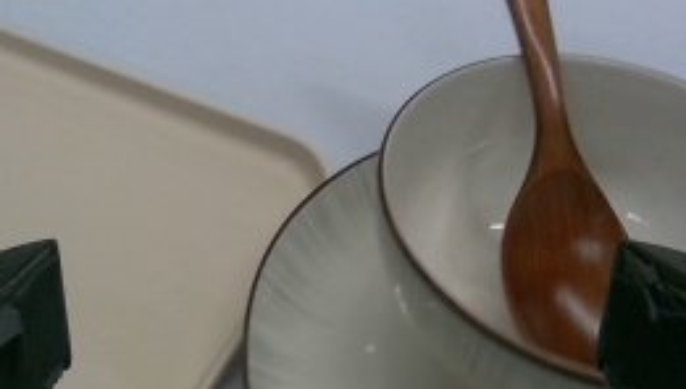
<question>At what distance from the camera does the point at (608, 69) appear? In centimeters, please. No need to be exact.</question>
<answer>19 cm</answer>
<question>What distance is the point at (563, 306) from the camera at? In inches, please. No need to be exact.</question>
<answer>7 in</answer>
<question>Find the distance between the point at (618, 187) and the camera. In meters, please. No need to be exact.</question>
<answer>0.20 m</answer>
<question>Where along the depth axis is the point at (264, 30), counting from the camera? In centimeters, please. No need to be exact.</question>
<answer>33 cm</answer>
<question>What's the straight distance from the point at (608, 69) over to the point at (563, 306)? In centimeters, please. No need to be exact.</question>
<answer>8 cm</answer>
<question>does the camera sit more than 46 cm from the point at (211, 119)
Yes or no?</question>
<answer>No</answer>
